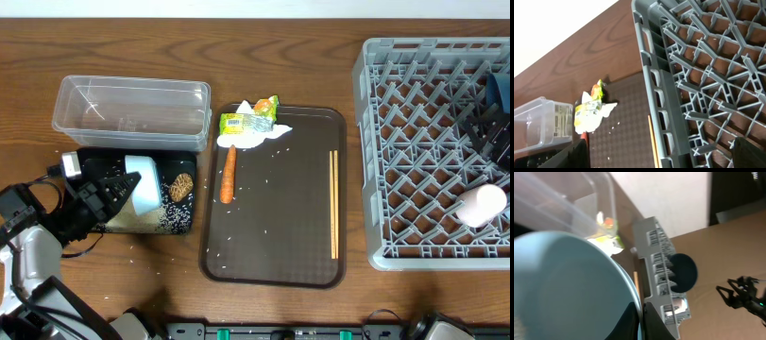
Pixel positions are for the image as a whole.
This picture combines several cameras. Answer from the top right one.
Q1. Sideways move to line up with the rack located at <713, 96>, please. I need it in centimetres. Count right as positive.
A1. +8.9

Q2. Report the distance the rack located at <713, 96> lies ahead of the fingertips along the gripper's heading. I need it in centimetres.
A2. 23.7

